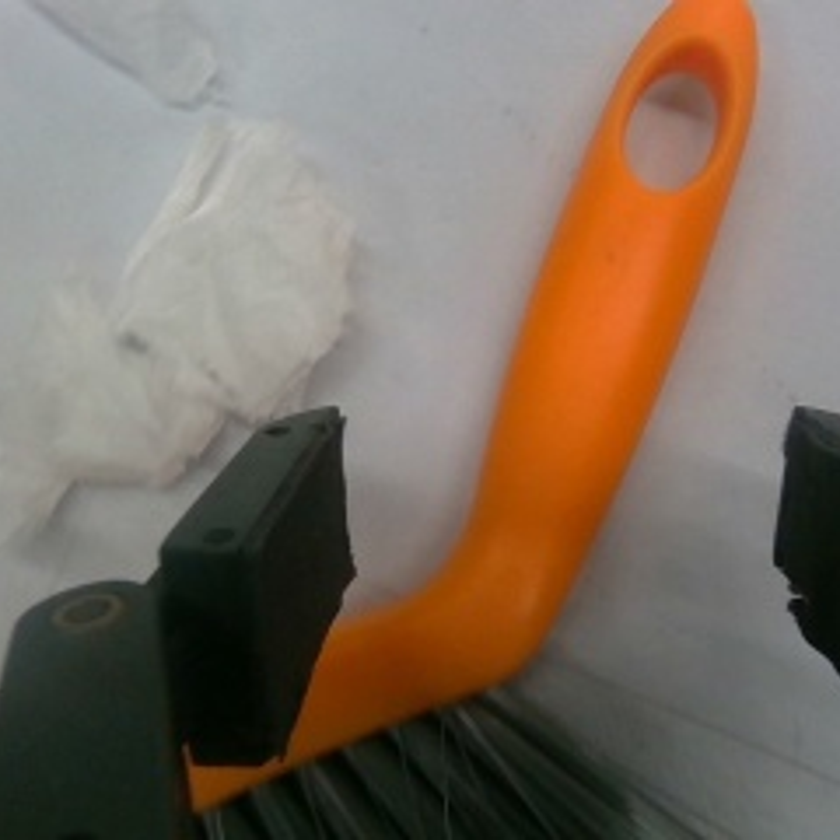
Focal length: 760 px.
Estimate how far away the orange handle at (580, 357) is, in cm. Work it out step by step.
Actual size ≈ 12.6 cm
Endpoints: (344, 742), (755, 75)
Size in pixels = √((755 − 344)² + (742 − 75)²) = 783 px
Distance from the camera = focal length × actual size ÷ size in pixels = 760 × 12.6 ÷ 783 = 12.2 cm
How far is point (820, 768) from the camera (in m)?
0.126
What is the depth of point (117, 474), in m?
0.135
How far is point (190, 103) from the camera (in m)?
0.138
